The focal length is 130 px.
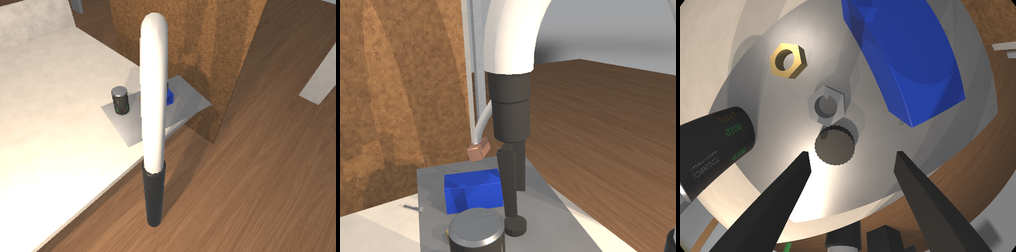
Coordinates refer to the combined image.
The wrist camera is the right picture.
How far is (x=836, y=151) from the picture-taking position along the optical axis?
0.126 meters

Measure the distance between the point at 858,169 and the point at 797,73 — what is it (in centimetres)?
12.6

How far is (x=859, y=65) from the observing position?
113mm

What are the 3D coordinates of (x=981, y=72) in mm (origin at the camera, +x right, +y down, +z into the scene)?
(198, -79, 103)

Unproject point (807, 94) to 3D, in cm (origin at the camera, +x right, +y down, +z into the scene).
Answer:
(-4.1, -3.2, 12.3)

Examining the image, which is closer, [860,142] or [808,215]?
[860,142]

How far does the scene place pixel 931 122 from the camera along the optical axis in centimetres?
12.9

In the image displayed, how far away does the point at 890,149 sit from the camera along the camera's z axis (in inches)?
5.48

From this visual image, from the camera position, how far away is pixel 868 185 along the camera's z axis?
0.512ft

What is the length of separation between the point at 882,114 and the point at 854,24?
89 millimetres

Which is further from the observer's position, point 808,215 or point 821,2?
point 808,215

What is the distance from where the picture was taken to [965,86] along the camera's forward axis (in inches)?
4.41

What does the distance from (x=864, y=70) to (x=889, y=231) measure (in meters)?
1.772

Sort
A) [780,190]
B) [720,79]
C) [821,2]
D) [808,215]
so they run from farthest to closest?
1. [808,215]
2. [720,79]
3. [821,2]
4. [780,190]

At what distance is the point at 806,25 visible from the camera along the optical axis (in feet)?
0.328

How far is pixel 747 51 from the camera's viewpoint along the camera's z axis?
10.6 cm

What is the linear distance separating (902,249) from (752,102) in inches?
76.66
